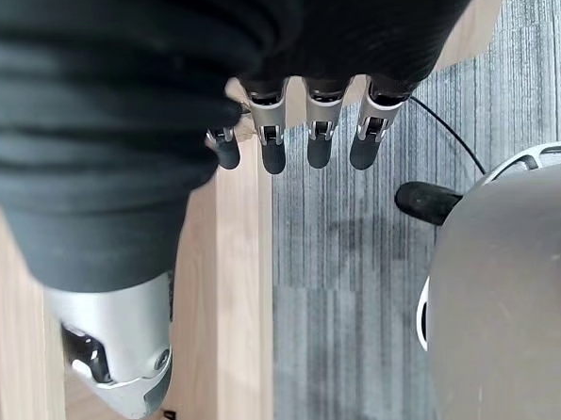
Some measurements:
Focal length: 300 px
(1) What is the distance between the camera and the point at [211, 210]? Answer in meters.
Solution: Roughly 0.668 meters.
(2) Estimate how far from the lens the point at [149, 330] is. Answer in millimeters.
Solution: Maybe 69 millimeters.
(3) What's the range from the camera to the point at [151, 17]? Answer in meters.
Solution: Close to 0.043 meters.
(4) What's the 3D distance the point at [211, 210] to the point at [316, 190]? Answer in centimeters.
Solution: Estimated: 23.8 centimeters.
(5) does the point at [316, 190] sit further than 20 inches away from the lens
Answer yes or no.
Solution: Yes
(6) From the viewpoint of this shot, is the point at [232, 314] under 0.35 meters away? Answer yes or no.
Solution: No
